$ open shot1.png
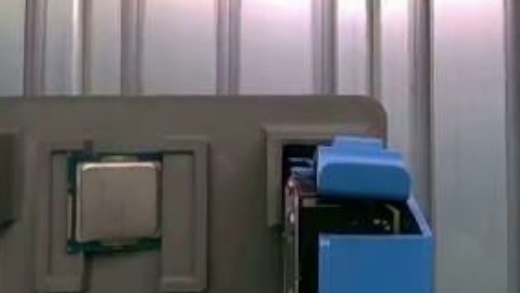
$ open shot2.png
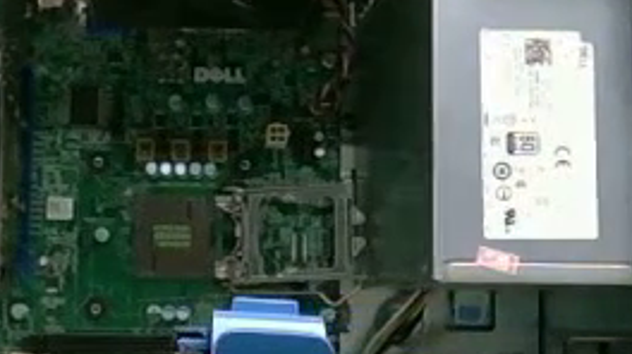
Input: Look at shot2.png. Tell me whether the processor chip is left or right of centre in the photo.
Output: Left.
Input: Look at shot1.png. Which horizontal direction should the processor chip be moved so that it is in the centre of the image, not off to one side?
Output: Right.
